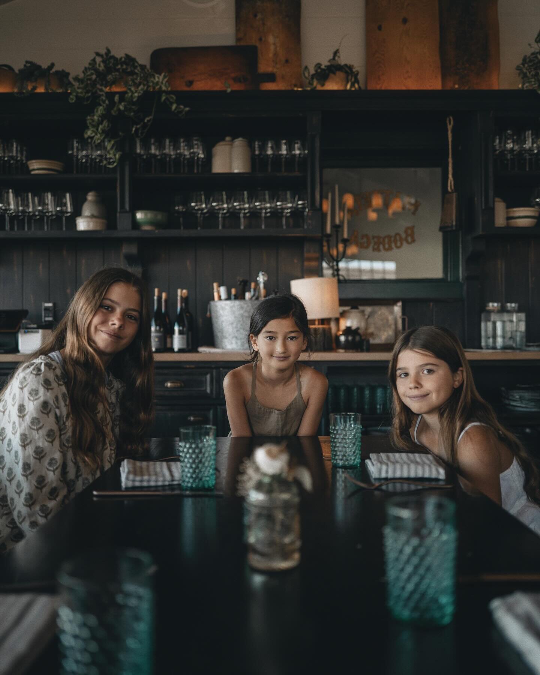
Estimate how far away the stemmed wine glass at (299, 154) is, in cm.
351.6
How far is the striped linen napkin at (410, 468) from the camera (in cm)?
121.0
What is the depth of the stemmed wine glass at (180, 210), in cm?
381.2
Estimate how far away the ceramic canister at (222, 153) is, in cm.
360.4
